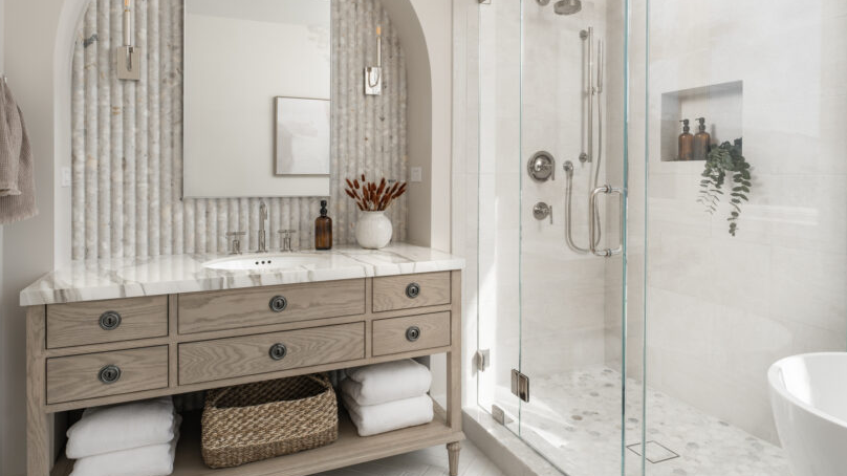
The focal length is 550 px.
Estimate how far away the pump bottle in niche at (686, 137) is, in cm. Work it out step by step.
Edges: (685, 118), (685, 160)
Real span ≈ 13.7 cm
Span in pixels = 160 − 118 = 42 px
Distance from the camera = focal length × real span / span in pixels = 550 × 13.7 / 42 = 179.4 cm
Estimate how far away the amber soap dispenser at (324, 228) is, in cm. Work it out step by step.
Edges: (323, 199), (323, 250)
Real span ≈ 22.8 cm
Span in pixels = 250 − 199 = 51 px
Distance from the camera = focal length × real span / span in pixels = 550 × 22.8 / 51 = 245.9 cm
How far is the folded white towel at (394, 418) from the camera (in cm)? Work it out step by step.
Edges: (349, 416), (434, 415)
Real span ≈ 33.7 cm
Span in pixels = √((434 − 349)² + (416 − 415)²) = 85 px
Distance from the camera = focal length × real span / span in pixels = 550 × 33.7 / 85 = 218.1 cm
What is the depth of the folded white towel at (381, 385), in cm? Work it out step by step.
Edges: (342, 392), (431, 374)
Real span ≈ 36.1 cm
Span in pixels = √((431 − 342)² + (392 − 374)²) = 91 px
Distance from the camera = focal length × real span / span in pixels = 550 × 36.1 / 91 = 218.2 cm
